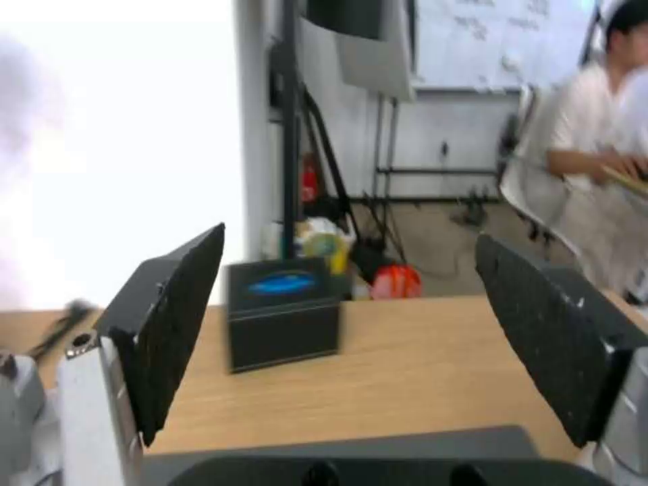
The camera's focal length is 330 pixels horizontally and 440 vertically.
From the light-wood table @ (x=419, y=377), how far is the black tissue box @ (x=283, y=311)? Say it as you would aloud.
=> Twenty-six centimetres.
From the spot at pixel (x=582, y=175), how far is the spot at pixel (x=21, y=166)? Say it as you would aloud.
=> Two hundred thirteen centimetres.
From the spot at pixel (x=574, y=156), how far is the spot at pixel (x=584, y=156)? Say it as you would aloud.
=> Four centimetres.
From the spot at pixel (x=559, y=52), how far is the spot at pixel (x=55, y=20)? Say it as you would aloud.
=> Three hundred forty-two centimetres.
